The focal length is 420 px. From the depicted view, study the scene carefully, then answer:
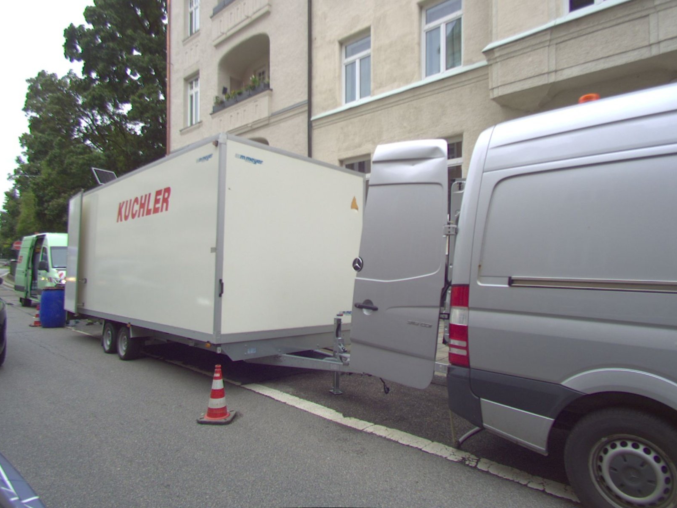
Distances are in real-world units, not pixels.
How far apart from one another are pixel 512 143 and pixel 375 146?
1150 mm

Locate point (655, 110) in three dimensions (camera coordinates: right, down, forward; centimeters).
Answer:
(183, -81, 248)

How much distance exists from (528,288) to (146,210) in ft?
17.1

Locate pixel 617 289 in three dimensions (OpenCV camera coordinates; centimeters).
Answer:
(159, 20, 244)

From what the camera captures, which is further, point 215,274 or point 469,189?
point 215,274

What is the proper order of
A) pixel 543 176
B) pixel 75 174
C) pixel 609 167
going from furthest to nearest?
pixel 75 174 → pixel 543 176 → pixel 609 167

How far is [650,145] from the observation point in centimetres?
243

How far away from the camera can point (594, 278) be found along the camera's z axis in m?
2.53

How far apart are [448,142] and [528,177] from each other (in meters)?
0.66

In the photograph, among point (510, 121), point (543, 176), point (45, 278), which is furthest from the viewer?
point (45, 278)

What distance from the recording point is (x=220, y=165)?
461 centimetres

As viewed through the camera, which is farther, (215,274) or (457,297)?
(215,274)

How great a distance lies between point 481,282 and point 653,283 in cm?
96

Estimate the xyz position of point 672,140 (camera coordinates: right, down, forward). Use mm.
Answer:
(1857, -613, 2383)

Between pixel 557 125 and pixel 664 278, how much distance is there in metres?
1.13

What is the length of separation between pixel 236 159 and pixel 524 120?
307 centimetres

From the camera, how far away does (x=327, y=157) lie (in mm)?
5688

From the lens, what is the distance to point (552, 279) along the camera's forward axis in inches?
106

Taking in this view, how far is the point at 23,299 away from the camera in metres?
15.0

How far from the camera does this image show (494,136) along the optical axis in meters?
3.10

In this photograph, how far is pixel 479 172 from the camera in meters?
3.14

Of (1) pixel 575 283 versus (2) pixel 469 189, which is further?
(2) pixel 469 189

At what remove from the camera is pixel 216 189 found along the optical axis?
4.65m
